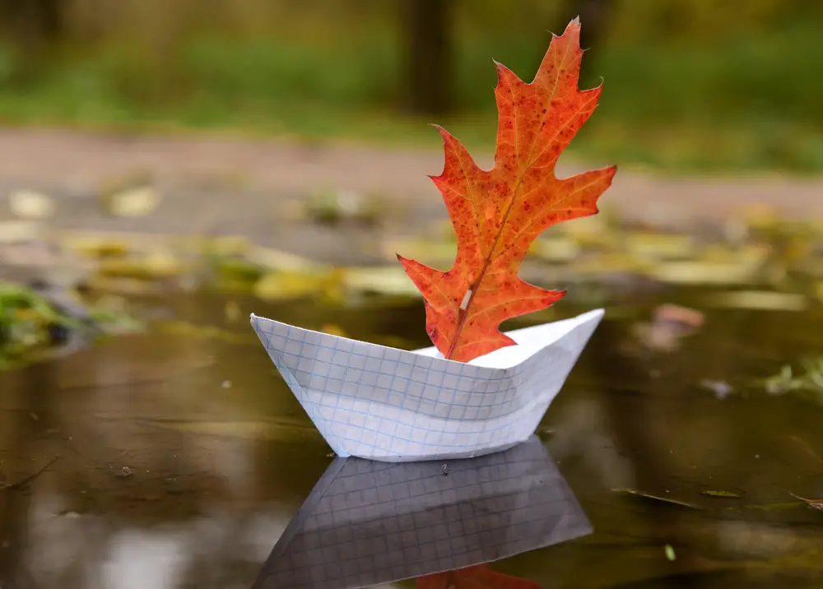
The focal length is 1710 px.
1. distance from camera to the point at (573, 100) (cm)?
54.1 cm
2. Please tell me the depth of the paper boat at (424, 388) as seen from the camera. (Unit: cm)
55.3 cm
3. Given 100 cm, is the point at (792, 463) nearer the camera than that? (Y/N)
Y
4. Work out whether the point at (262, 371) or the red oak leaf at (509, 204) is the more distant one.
The point at (262, 371)
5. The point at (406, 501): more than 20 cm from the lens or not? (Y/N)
Y
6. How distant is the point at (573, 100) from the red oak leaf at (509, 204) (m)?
0.041 m
